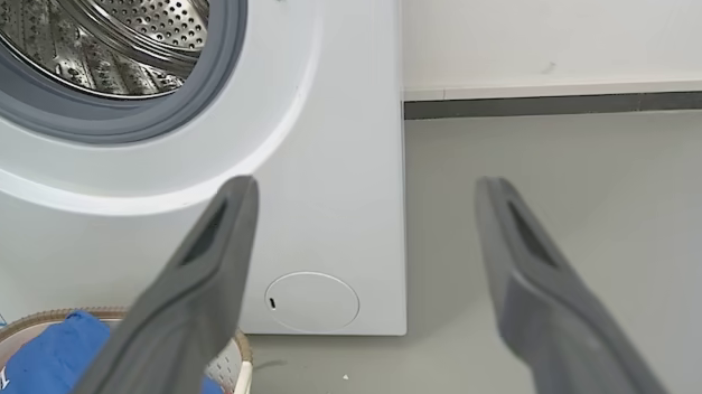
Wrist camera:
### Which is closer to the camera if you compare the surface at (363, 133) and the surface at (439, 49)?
the surface at (363, 133)

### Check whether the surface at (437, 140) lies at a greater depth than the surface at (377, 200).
yes

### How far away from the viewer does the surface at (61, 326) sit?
58.4cm

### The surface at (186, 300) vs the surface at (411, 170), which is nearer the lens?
the surface at (186, 300)

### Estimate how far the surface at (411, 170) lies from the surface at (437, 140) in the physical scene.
11.5cm

